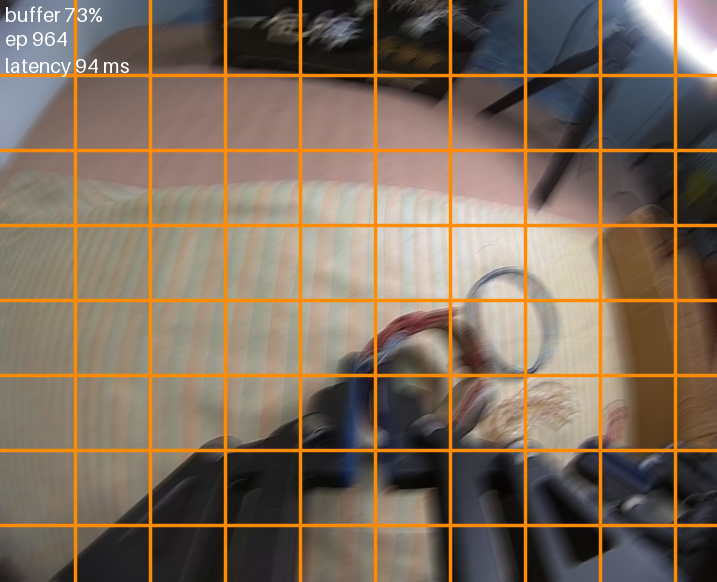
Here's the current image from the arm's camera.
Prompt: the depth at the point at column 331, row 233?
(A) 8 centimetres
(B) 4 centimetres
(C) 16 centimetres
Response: (C)

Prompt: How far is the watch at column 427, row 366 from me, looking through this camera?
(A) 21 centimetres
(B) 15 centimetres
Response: (B)

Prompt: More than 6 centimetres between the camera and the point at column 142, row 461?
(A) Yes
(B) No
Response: (A)

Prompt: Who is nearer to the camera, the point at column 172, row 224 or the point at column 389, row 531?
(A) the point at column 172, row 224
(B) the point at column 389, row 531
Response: (B)

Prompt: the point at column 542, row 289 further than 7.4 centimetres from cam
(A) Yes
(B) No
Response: (A)

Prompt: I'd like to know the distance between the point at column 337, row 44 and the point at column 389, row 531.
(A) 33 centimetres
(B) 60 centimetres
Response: (A)

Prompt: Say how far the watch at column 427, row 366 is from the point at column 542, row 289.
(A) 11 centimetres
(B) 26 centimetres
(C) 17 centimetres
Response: (A)

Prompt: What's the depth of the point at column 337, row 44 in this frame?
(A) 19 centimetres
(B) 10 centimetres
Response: (A)

